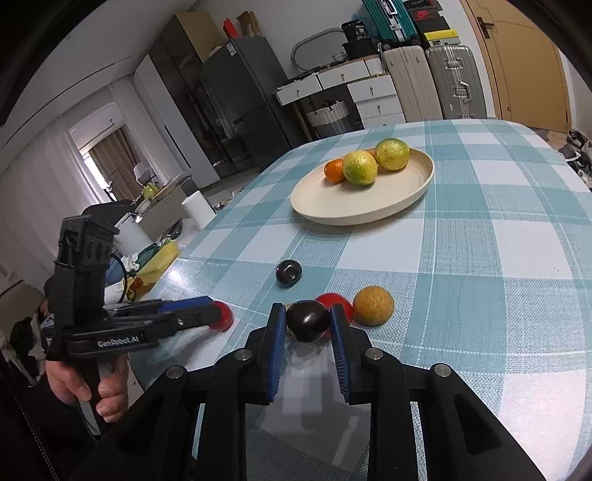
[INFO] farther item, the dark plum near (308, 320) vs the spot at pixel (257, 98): The spot at pixel (257, 98).
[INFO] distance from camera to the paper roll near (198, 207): 66.4 cm.
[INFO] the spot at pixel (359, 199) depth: 27.9 cm.
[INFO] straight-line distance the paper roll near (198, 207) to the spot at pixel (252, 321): 58.6 cm.
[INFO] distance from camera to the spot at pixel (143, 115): 225.6 cm.
